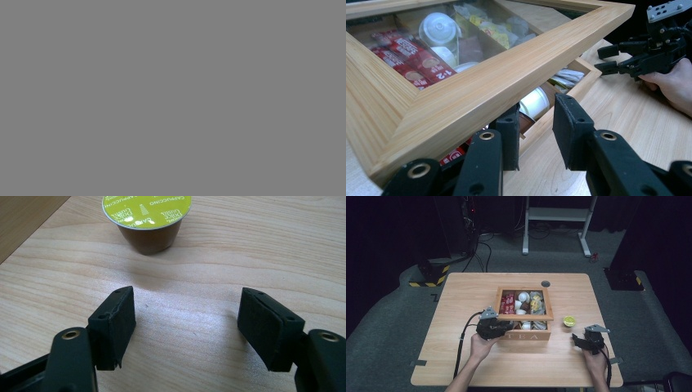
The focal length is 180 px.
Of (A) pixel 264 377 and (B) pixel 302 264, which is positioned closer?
(A) pixel 264 377

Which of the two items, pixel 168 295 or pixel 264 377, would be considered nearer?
pixel 264 377

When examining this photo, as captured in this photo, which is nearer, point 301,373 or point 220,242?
point 301,373

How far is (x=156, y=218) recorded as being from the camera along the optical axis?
0.098m

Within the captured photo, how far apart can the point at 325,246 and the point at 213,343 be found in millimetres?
122

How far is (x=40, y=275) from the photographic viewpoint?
0.401 ft

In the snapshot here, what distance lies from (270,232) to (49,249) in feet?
0.573

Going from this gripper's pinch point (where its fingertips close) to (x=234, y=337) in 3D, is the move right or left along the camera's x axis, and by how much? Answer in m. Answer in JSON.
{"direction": "right", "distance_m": 0.027}

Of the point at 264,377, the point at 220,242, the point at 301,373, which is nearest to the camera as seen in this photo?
the point at 301,373

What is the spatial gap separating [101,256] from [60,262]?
2.9 cm

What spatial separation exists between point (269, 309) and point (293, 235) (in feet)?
0.356

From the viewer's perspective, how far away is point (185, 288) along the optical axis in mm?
118

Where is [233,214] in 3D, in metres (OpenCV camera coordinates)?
(0.053, -0.069, 0.154)

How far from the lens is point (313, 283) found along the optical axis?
0.121 m

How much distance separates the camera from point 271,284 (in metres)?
0.121

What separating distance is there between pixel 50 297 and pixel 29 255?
0.144 feet

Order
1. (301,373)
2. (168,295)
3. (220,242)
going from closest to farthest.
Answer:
1. (301,373)
2. (168,295)
3. (220,242)

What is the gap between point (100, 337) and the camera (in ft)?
0.208

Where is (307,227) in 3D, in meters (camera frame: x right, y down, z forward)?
(0.113, -0.056, 0.148)

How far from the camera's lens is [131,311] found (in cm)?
8.8

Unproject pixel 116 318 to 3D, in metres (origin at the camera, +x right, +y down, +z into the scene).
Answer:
(-0.021, 0.010, 0.067)

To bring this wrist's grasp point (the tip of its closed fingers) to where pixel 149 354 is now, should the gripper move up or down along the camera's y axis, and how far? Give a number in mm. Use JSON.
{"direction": "down", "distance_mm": 27}

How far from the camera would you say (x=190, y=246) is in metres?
0.136

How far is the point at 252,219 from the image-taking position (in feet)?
0.498

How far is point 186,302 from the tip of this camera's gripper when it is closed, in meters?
0.001

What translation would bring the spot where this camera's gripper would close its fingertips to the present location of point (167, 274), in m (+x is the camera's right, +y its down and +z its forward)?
(-0.012, -0.020, 0.011)

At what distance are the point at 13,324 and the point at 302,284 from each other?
18.7 cm
